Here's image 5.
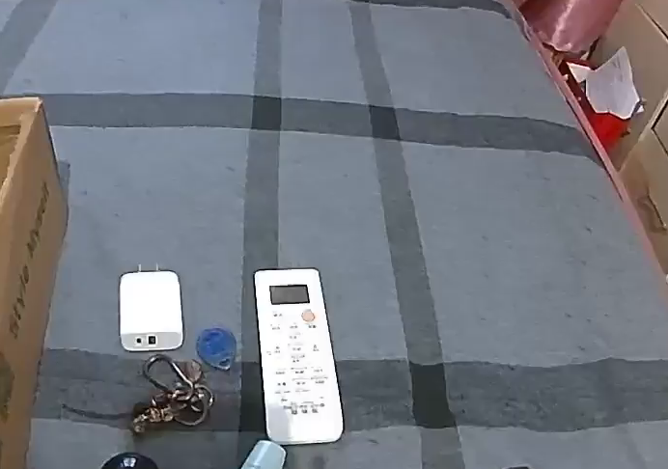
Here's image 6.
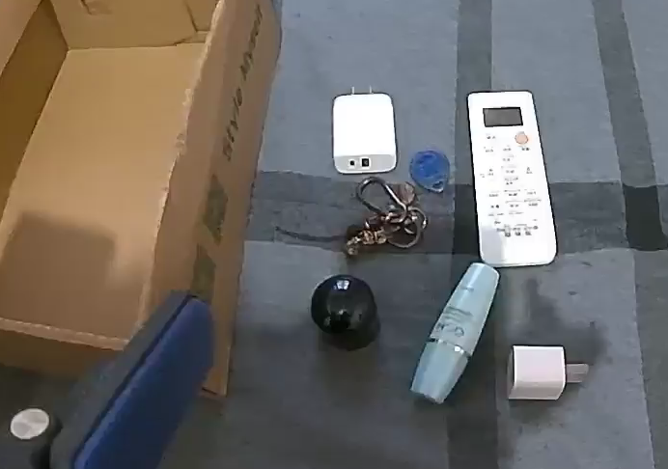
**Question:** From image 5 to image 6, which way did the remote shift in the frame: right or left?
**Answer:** right

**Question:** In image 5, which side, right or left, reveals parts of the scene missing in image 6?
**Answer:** right

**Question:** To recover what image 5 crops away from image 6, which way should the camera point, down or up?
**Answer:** down

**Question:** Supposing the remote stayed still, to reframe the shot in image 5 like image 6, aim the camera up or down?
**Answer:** down

